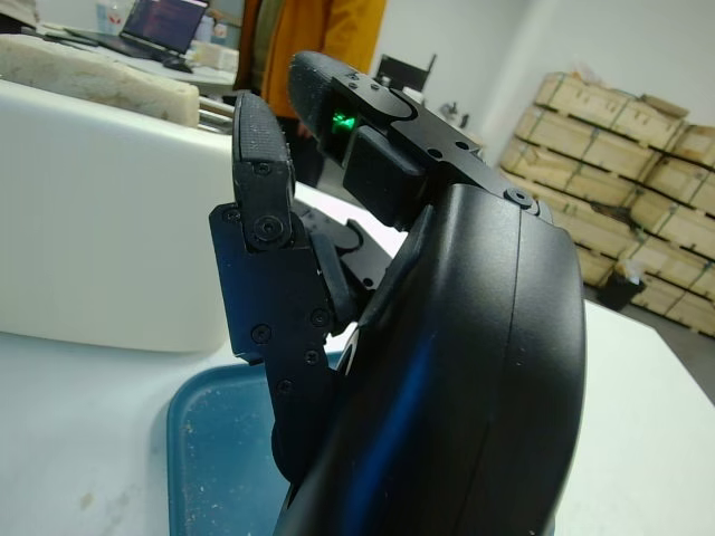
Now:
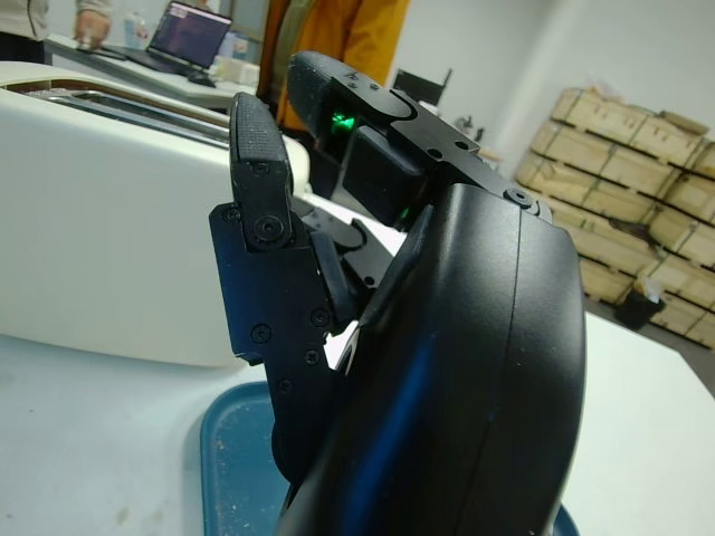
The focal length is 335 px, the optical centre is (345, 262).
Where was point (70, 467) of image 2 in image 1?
[32, 454]
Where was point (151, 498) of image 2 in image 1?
[116, 483]
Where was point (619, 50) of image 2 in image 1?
[601, 34]
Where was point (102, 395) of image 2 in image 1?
[65, 383]
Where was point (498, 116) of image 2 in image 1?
[483, 102]
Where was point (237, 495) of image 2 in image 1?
[205, 477]
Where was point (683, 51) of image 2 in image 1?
[664, 35]
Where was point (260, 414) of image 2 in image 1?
[232, 398]
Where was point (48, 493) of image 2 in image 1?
[10, 479]
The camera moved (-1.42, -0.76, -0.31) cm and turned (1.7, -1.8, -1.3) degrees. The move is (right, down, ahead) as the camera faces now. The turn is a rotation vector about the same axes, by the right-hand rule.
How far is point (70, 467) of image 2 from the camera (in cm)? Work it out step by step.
Same point in image 1: (32, 454)
Lens distortion: too large to triangulate
Estimated depth ~ 17.6 cm
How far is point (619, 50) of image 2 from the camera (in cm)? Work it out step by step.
Same point in image 1: (601, 34)
Lens distortion: too large to triangulate
Estimated depth ~ 266.7 cm
